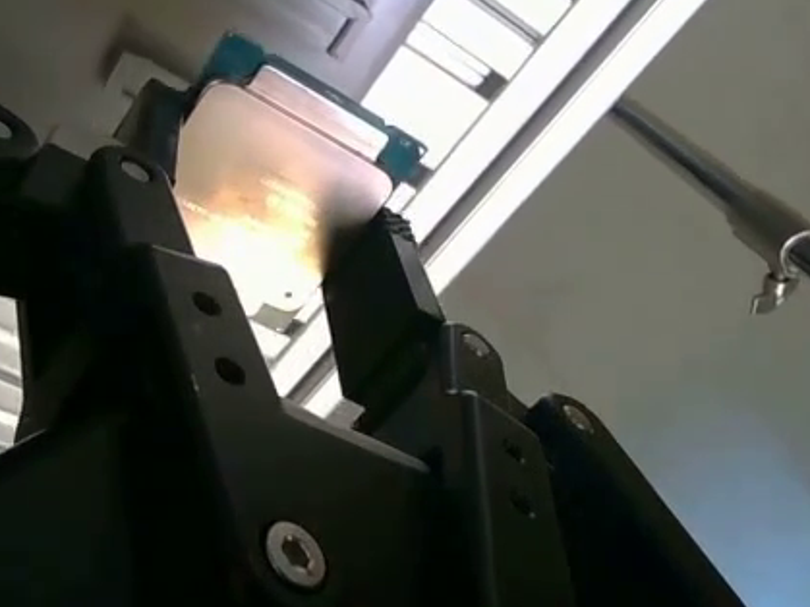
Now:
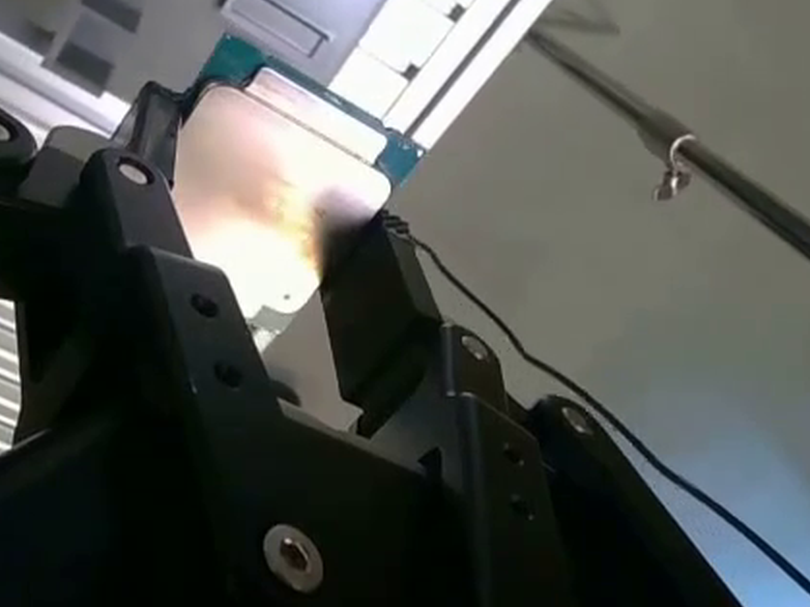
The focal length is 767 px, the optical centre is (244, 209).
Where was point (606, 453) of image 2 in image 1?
on the gripper
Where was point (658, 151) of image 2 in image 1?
[758, 247]
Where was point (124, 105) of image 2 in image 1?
out of view
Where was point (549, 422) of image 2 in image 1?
on the gripper
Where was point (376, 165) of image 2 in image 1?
moved
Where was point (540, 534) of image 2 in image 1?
on the gripper
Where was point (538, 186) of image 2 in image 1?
[558, 220]
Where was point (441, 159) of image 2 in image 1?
hidden
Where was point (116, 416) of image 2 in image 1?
on the gripper
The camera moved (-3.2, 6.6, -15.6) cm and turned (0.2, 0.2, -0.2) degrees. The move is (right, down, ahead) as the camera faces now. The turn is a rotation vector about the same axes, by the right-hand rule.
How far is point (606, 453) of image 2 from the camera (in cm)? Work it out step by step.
Same point in image 1: it moves with the camera, so can't triangulate
Depth ≈ 10.5 cm
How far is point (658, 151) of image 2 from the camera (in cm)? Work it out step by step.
Same point in image 1: (758, 247)
Lens distortion: small
Corrected for the turn = (758, 247) rotated by (-0.2, -0.2, 0.2) degrees = (754, 251)
Parallax in y = 251 − 151 = 100 px
Pixels from centre = 251 − 209 = 42 px
Depth = (focal length × move down − pixels from centre × move ahead) ÷ parallax = (767 × 6.6 − 42 × (-15.6)) ÷ 100 = (5062.2 − (-655.2)) ÷ 100 = 5717.4 ÷ 100 = 57.2 cm
